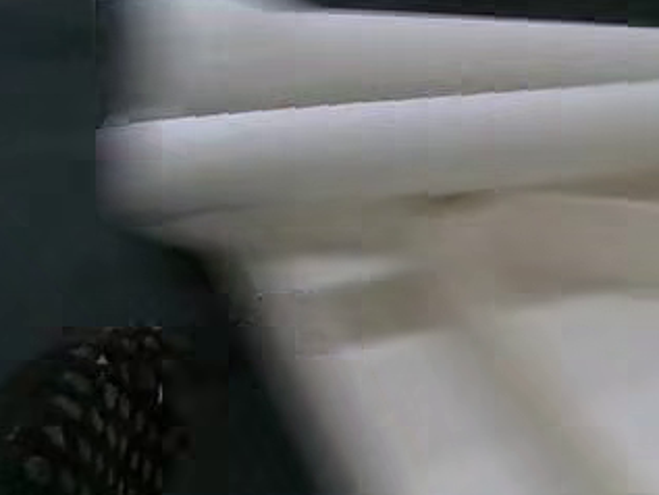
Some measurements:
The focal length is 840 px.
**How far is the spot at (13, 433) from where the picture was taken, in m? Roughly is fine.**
0.07

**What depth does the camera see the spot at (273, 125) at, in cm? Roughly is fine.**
25

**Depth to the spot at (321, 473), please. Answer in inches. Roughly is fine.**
8

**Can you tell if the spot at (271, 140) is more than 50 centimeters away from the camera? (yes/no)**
no

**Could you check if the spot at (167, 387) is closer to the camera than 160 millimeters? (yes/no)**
yes

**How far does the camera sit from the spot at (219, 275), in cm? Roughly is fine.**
26

